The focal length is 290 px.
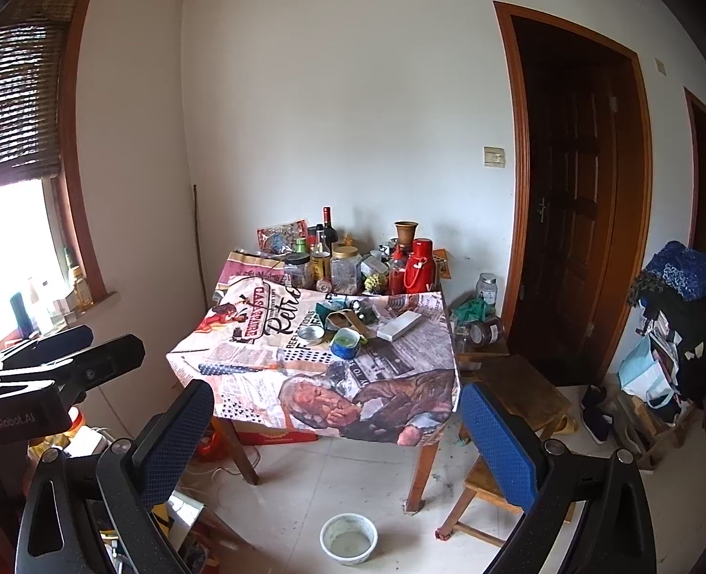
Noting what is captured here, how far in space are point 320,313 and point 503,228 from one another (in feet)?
2.809

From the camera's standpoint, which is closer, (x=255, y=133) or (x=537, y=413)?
(x=537, y=413)

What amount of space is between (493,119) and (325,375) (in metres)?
1.117

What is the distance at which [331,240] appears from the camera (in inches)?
42.97

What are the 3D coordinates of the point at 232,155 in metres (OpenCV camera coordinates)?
(-0.543, -0.615, 1.181)

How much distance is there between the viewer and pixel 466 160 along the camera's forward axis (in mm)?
1043

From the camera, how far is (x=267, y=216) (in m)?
1.276

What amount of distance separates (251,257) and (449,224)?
2.655 ft

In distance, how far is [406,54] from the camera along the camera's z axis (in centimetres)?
89.8

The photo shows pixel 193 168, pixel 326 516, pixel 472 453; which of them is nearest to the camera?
pixel 326 516

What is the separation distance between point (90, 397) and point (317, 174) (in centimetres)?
125.2

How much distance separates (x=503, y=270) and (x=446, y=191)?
429 millimetres

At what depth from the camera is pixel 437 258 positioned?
1.087 meters

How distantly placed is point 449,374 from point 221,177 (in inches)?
49.65

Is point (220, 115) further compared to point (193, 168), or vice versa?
point (193, 168)

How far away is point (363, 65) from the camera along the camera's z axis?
3.108ft

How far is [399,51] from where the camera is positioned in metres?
0.896

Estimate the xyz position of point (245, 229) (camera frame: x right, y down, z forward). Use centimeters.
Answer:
(-50.2, -27.7, 131.3)

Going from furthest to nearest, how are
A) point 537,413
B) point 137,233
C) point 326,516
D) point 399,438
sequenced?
point 137,233, point 326,516, point 537,413, point 399,438

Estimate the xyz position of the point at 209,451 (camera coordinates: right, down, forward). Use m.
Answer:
(-0.585, 0.674, 0.973)

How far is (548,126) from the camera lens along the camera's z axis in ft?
4.900

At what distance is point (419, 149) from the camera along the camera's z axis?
1.063 metres
